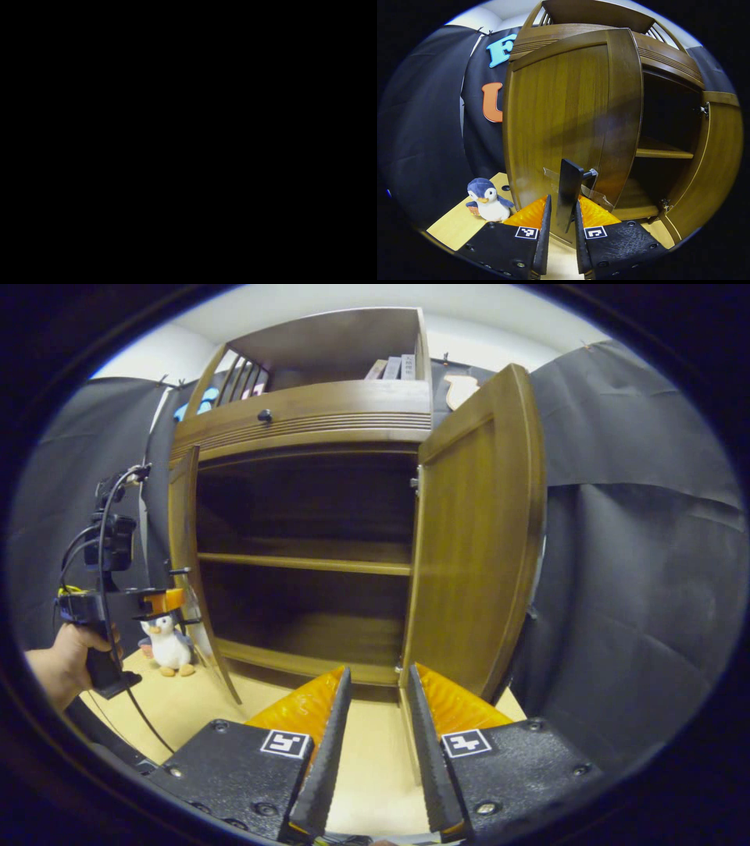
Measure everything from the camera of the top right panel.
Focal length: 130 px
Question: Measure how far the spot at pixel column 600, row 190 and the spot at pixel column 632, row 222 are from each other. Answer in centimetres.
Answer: ~8.6 centimeters

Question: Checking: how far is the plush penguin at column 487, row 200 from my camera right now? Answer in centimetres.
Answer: ~28.2 centimeters

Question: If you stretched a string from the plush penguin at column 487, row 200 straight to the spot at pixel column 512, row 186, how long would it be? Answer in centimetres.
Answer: ~9.8 centimeters

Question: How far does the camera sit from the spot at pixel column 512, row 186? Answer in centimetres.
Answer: ~31.9 centimeters

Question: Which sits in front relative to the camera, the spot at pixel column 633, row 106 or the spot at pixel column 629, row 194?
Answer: The spot at pixel column 633, row 106

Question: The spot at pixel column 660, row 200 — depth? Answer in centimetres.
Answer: ~31.4 centimeters

